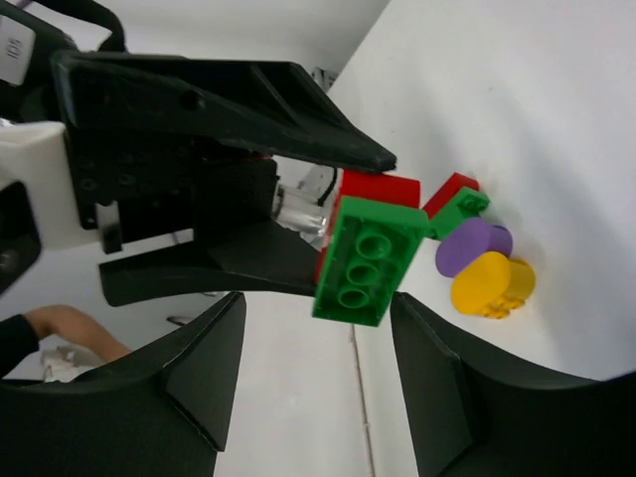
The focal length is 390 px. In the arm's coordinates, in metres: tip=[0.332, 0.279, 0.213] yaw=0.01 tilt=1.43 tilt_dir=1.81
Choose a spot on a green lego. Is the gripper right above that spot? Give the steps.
Green lego: pixel (379, 236)
Going straight down, the gripper lands at: (604, 353)
Offset right in the picture ≈ 0.025 m (measured in the arm's xy plane; from this camera angle, the point appears left of the landing spot)
Offset up in the picture ≈ 0.019 m
Picture right, in the arm's axes = (cos(yaw), sin(yaw)) = (cos(0.01), sin(0.01)) = (1.000, 0.010)
Picture up, in the arm's axes = (-sin(yaw), cos(yaw)) = (-0.010, 1.000)
Move = offset right × picture right + offset up × picture up = 0.025 × (1.000, 0.010) + 0.019 × (-0.010, 1.000) = (0.025, 0.019) m
New position = tip + move = (0.332, 0.279) + (0.025, 0.019) = (0.357, 0.298) m
Distance to move = √(0.025² + 0.019²) = 0.031 m
Lined up (within 0.02 m)? 0.031 ≥ 0.02, so no
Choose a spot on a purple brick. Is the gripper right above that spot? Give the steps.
Purple brick: pixel (475, 238)
Going straight down, the gripper lands at: (604, 353)
Offset right in the picture ≈ -0.059 m
Offset up in the picture ≈ 0.103 m
Picture right, in the arm's axes = (cos(yaw), sin(yaw)) = (cos(0.01), sin(0.01)) = (1.000, 0.010)
Picture up, in the arm's axes = (-sin(yaw), cos(yaw)) = (-0.010, 1.000)
Move = offset right × picture right + offset up × picture up = -0.059 × (1.000, 0.010) + 0.103 × (-0.010, 1.000) = (-0.060, 0.102) m
New position = tip + move = (0.332, 0.279) + (-0.060, 0.102) = (0.272, 0.381) m
Distance to move = √((-0.060)² + 0.102²) = 0.118 m
Lined up (within 0.02 m)? 0.118 ≥ 0.02, so no
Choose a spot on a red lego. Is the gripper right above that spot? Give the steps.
Red lego: pixel (458, 181)
Going straight down, the gripper lands at: (604, 353)
Offset right in the picture ≈ -0.065 m
Offset up in the picture ≈ 0.166 m
Picture right, in the arm's axes = (cos(yaw), sin(yaw)) = (cos(0.01), sin(0.01)) = (1.000, 0.010)
Picture up, in the arm's axes = (-sin(yaw), cos(yaw)) = (-0.010, 1.000)
Move = offset right × picture right + offset up × picture up = -0.065 × (1.000, 0.010) + 0.166 × (-0.010, 1.000) = (-0.067, 0.165) m
New position = tip + move = (0.332, 0.279) + (-0.067, 0.165) = (0.265, 0.444) m
Distance to move = √((-0.067)² + 0.165²) = 0.178 m
Lined up (within 0.02 m)? 0.178 ≥ 0.02, so no
